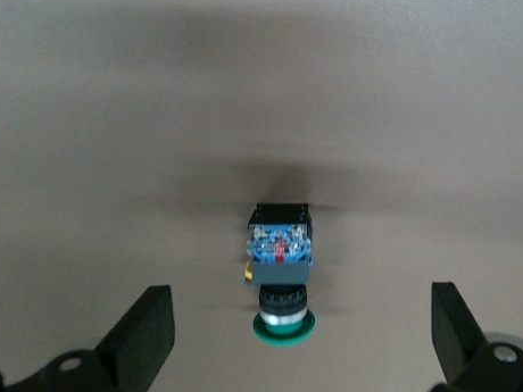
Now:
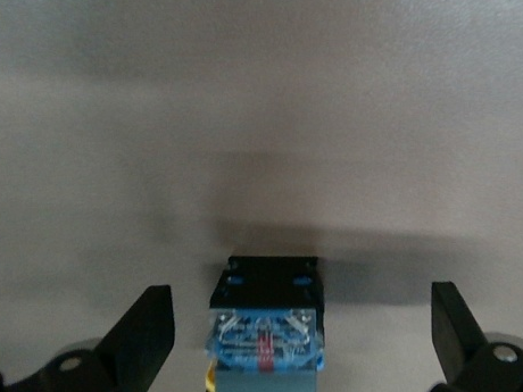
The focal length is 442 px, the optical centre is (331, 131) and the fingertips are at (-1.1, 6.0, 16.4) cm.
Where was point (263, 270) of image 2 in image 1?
[277, 209]
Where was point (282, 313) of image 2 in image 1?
[288, 227]
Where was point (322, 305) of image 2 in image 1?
[310, 225]
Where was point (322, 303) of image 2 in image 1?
[310, 224]
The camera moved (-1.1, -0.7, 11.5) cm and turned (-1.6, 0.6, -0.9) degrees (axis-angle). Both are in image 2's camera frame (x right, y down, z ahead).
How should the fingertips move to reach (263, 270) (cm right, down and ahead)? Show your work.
Match in image 1: (277, 209)
Lens distortion: small
Without the rotation = (277, 209) rotated by (1.6, -0.6, 0.9) degrees = (271, 196)
Disparity in y = 196 − 270 = -74 px
Pixels from centre = 196 − 131 = 65 px
Depth = (focal length × move down − pixels from centre × move ahead) / disparity = (442 × (-0.7) − 65 × 11.5) / (-74) = (-309.4 − 747.5) / (-74) = -1056.9 / (-74) = 14.3 cm
Right of the camera = (x − centre x) × depth / focal length = (263 − 331) × 14.3 / 442 = -2.2 cm
Down from the camera = (y − centre y) × depth / focal length = (270 − 131) × 14.3 / 442 = 4.5 cm
From the fingertips = (right, down, depth) − fingertips = (-2.2, 4.5, 14.3) − (-1.1, 6.0, 16.4) = (-1.1, -1.5, -2.1) cm
If I closed now, would that point be between the fingertips? maybe
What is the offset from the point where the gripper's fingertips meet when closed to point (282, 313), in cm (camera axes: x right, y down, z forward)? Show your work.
Match in image 1: (288, 227)
Lens distortion: small
Without the rotation = (288, 227) rotated by (1.6, -0.6, 0.9) degrees = (282, 214)
Disparity in y = 214 − 313 = -99 px
Pixels from centre = 214 − 131 = 83 px
Depth = (focal length × move down − pixels from centre × move ahead) / disparity = (442 × (-0.7) − 83 × 11.5) / (-99) = (-309.4 − 954.5) / (-99) = -1263.9 / (-99) = 12.8 cm
Right of the camera = (x − centre x) × depth / focal length = (282 − 331) × 12.8 / 442 = -1.4 cm
Down from the camera = (y − centre y) × depth / focal length = (313 − 131) × 12.8 / 442 = 5.3 cm
From the fingertips = (right, down, depth) − fingertips = (-1.4, 5.3, 12.8) − (-1.1, 6.0, 16.4) = (-0.3, -0.7, -3.6) cm
If I closed now, would that point be between the fingertips? maybe
